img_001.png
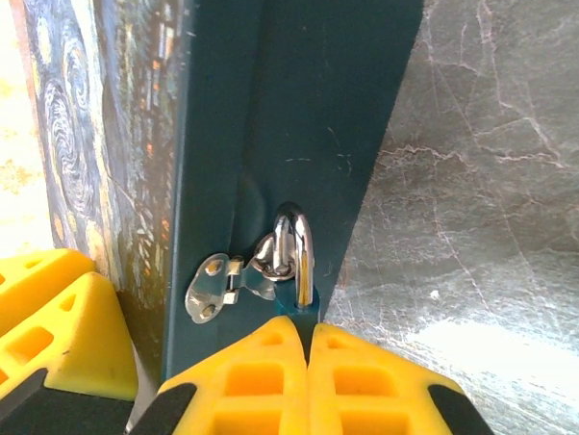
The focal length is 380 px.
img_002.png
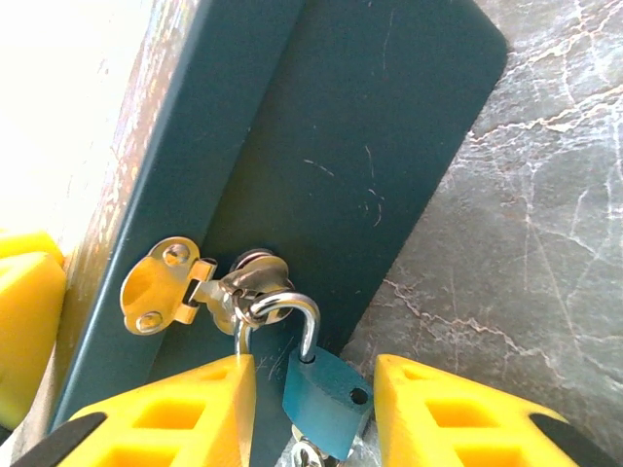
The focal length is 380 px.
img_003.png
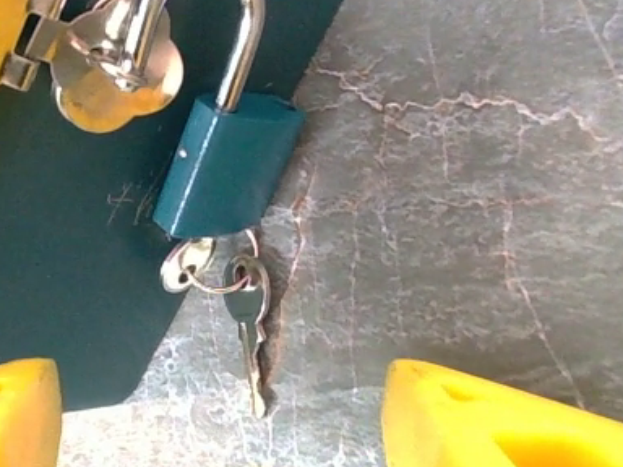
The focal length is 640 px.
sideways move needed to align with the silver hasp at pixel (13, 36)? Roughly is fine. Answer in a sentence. It comes to 3 centimeters to the left.
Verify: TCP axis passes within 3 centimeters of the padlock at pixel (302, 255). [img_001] Yes.
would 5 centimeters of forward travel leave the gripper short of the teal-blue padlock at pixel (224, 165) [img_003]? No.
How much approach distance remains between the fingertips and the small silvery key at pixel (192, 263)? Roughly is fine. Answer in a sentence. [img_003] That'd be 4 centimeters.
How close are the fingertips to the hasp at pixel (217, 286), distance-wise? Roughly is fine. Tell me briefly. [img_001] 3 centimeters in a straight line.
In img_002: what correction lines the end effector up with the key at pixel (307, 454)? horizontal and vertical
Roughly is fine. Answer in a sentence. Move 0 centimeters to the left and 4 centimeters down to align with the key at pixel (307, 454).
